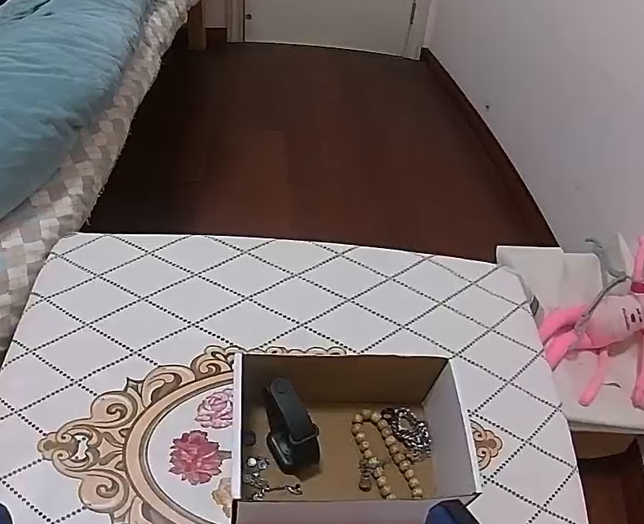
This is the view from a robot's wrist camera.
Input: quick check: the spot at pixel (245, 273) or the spot at pixel (160, 142) closer to cam?
Output: the spot at pixel (245, 273)
Input: Work out how far the spot at pixel (284, 339) is from the camera's viewpoint.
Output: 463 millimeters
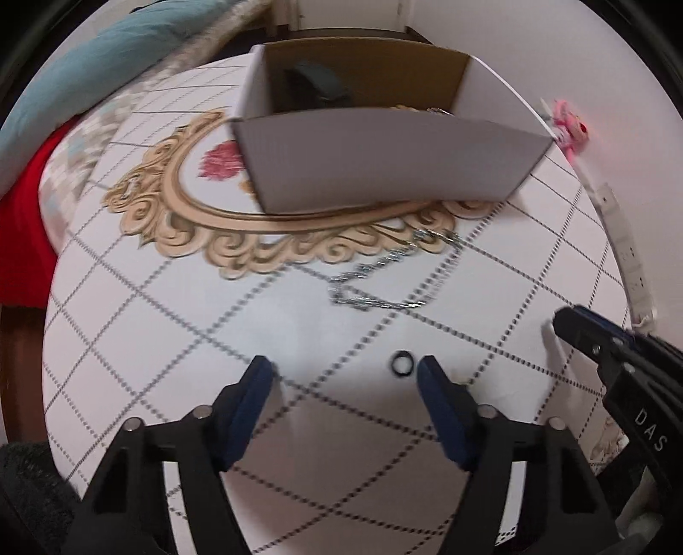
Input: quick check: the spot at pixel (170, 437) or the spot at pixel (234, 198) closer to cam?
Output: the spot at pixel (170, 437)
Input: Work out how far the spot at pixel (492, 486) is from the camera's viewpoint.
Output: 42 millimeters
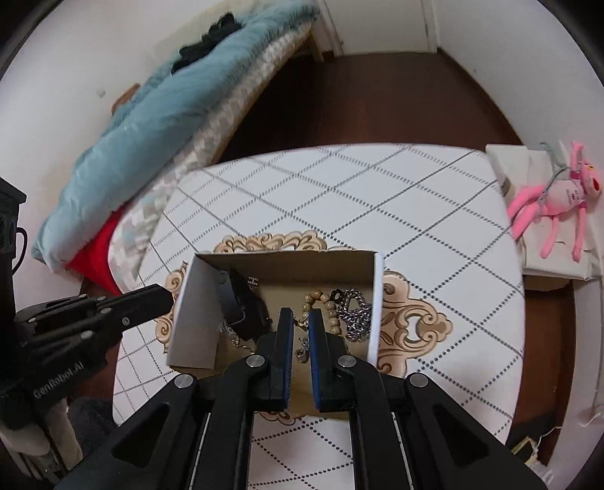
Input: quick check: the spot at pixel (139, 355) or the spot at pixel (210, 389) closer to cam?
Output: the spot at pixel (210, 389)
Input: Work out how far the spot at pixel (250, 199) is from the camera's viewpoint.
Output: 318 millimeters
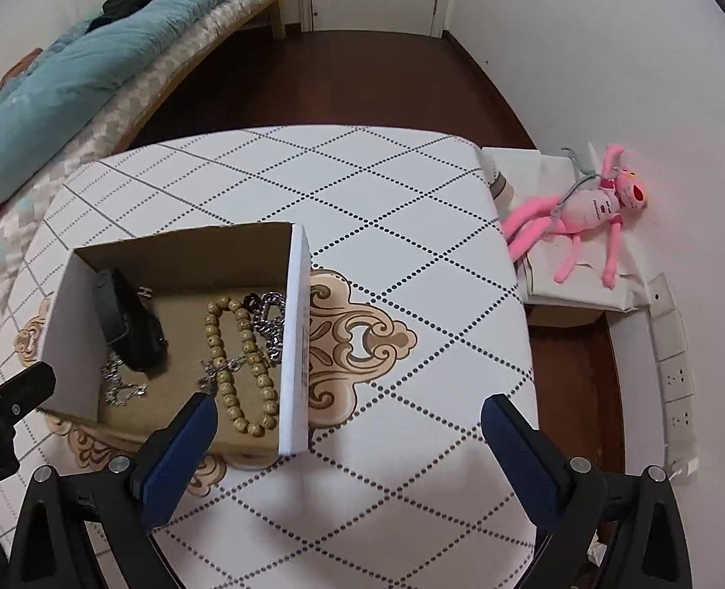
Input: quick check: the spot at pixel (538, 384) or the spot at pixel (482, 213) closer to cam?
Output: the spot at pixel (482, 213)
Input: Work out how far the spot at pixel (336, 243) is from the camera's viewpoint.
Output: 241 millimeters
